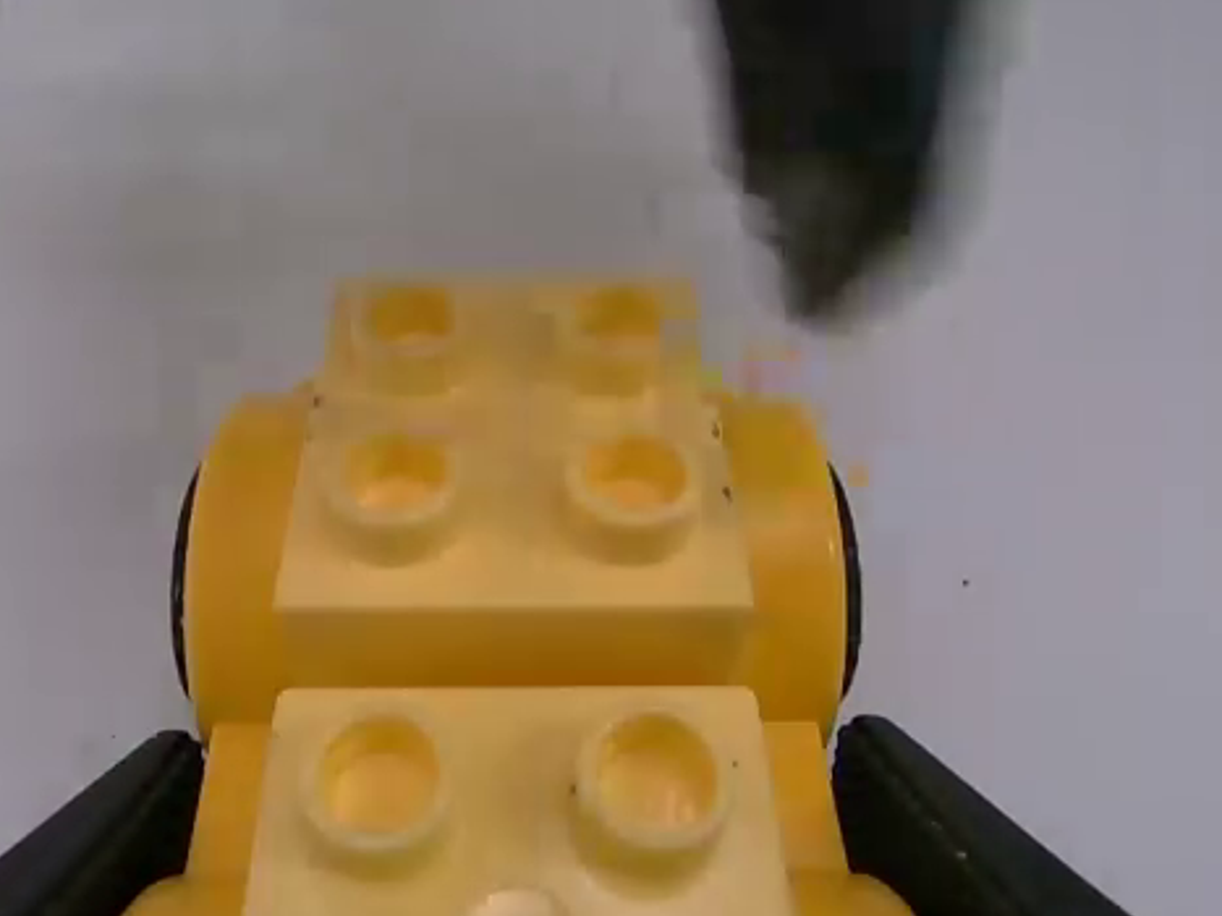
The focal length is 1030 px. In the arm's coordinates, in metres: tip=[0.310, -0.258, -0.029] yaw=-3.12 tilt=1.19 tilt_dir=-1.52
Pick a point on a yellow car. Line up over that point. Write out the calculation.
Yellow car: pixel (519, 600)
Where the gripper would land: (519, 783)
Error right in the image ≈ 0.002 m
Error up in the image ≈ 0.000 m
Image right, in the arm's axes = (cos(yaw), sin(yaw)) = (cos(-3.12), sin(-3.12)) = (-1.000, -0.022)
Image up, in the arm's axes = (-sin(yaw), cos(yaw)) = (0.022, -1.000)
Move = error right × image right + error up × image up = 0.002 × (-1.000, -0.022) + 0.000 × (0.022, -1.000) = (-0.002, 0.000) m
Goal = tip + move = (0.310, -0.258) + (-0.002, 0.000) = (0.308, -0.258) m
Length of the move = √((-0.002)² + 0.000²) = 0.002 m
Lined up already (within 0.02 m)? 0.002 < 0.02, so yes
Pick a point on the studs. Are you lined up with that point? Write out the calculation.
Studs: pixel (637, 482)
Where the gripper would land: (519, 783)
Error right in the image ≈ 0.010 m
Error up in the image ≈ 0.011 m
Image right, in the arm's axes = (cos(yaw), sin(yaw)) = (cos(-3.12), sin(-3.12)) = (-1.000, -0.022)
Image up, in the arm's axes = (-sin(yaw), cos(yaw)) = (0.022, -1.000)
Move = error right × image right + error up × image up = 0.010 × (-1.000, -0.022) + 0.011 × (0.022, -1.000) = (-0.010, -0.011) m
Goal = tip + move = (0.310, -0.258) + (-0.010, -0.011) = (0.300, -0.269) m
Length of the move = √((-0.010)² + (-0.011)²) = 0.015 m
Lined up (within 0.02 m)? 0.015 < 0.02, so yes
